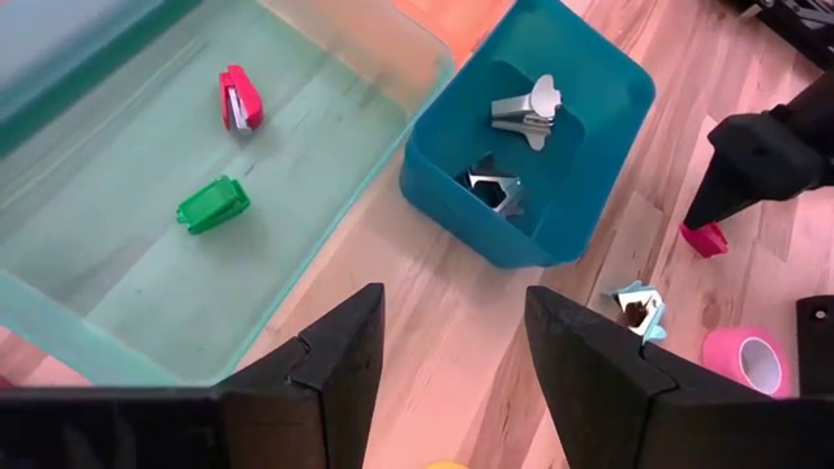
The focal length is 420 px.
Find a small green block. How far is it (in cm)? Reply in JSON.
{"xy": [218, 202], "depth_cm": 24.2}
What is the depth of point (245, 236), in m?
0.263
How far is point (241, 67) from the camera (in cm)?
29.4
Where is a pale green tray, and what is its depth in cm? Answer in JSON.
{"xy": [143, 300], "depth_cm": 23.6}
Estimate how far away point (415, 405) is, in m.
0.265
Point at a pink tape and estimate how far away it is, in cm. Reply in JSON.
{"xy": [743, 353], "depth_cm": 33.1}
